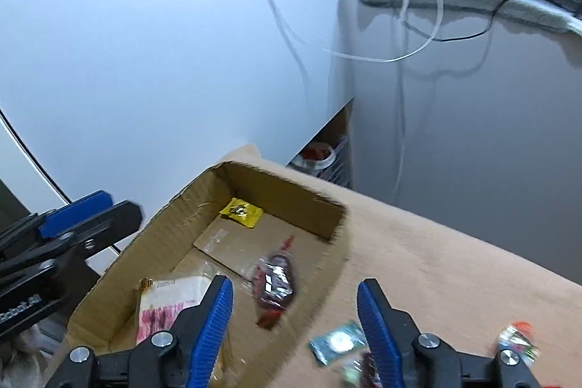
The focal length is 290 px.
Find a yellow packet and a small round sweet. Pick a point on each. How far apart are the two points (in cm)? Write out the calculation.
Yellow packet: at (241, 212), depth ≈ 32.3 cm
Small round sweet: at (519, 344), depth ≈ 16.6 cm
Gap in the image plane ≈ 26.8 cm
Depth gap = 32.3 − 16.6 = 15.7 cm
Distance = √(gap in the image plane² + depth gap²) = √(26.8² + 15.7²) = 31.1 cm
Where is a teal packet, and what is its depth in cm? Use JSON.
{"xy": [337, 342], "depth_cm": 22.1}
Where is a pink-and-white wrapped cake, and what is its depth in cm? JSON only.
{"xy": [170, 299], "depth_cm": 23.0}
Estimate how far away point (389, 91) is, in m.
0.617
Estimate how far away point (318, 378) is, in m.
0.209
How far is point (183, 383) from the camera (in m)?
0.063
